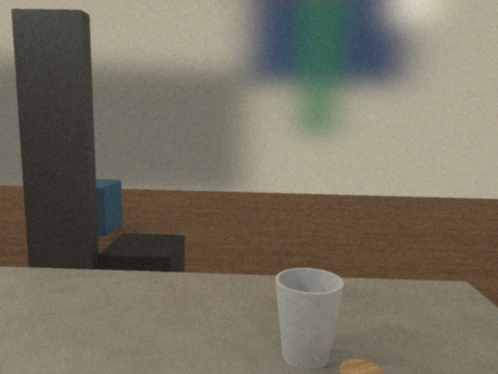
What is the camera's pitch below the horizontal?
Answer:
10 deg
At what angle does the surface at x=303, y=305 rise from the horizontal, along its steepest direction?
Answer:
83 deg
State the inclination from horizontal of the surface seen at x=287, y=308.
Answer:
83 deg
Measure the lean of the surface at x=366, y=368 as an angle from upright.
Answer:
90 deg
